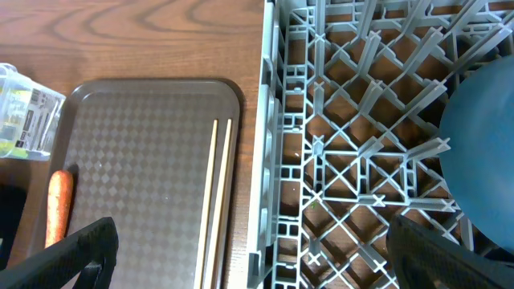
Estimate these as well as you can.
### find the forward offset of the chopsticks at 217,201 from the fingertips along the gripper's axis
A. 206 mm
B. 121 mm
A.

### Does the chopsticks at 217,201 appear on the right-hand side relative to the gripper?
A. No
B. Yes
A.

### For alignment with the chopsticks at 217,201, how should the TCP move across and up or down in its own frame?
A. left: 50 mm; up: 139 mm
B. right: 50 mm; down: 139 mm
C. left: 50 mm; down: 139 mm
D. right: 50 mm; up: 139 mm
C.

